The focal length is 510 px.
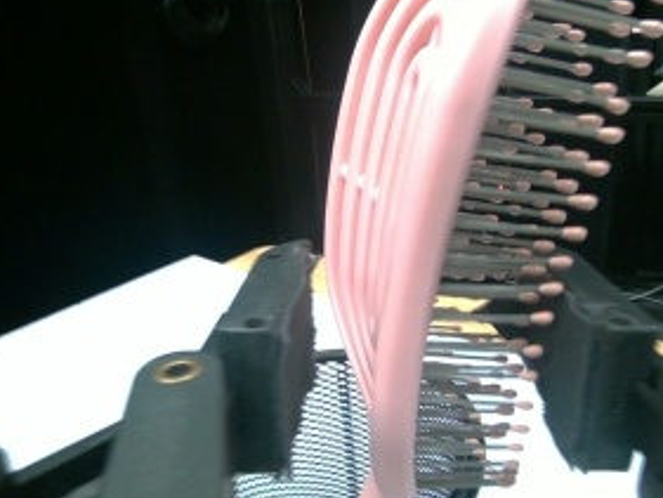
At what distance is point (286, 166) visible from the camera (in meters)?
1.354

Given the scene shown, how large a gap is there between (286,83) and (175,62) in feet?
0.865

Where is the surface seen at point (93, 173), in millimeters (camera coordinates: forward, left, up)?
(1110, 494, 158)

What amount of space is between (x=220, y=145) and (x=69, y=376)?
1001 mm

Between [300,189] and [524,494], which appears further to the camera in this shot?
[300,189]

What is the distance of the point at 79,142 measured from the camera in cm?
107.8

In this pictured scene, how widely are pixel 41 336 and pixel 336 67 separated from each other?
3.374 ft

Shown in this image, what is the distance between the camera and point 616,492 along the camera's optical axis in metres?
0.231

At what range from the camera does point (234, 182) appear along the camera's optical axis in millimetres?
1353

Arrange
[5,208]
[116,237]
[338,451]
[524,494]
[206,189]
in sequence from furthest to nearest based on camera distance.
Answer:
[206,189]
[116,237]
[5,208]
[524,494]
[338,451]

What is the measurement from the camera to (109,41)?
1076 millimetres

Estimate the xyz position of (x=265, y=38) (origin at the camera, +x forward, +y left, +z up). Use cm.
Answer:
(125.0, 15.6, 50.7)

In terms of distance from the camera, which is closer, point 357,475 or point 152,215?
point 357,475

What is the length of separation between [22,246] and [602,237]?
4.651ft

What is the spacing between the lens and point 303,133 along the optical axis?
1356 millimetres

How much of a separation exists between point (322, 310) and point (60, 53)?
887mm

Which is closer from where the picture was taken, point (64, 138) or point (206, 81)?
point (64, 138)

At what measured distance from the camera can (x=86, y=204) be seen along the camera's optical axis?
1115 mm

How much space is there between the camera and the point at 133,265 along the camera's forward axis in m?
1.218

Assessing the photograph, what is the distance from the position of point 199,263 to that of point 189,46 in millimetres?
843

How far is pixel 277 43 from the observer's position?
125.3 centimetres

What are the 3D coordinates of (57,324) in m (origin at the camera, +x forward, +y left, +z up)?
(0.436, 0.222, -0.062)

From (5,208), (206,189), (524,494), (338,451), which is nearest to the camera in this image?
(338,451)
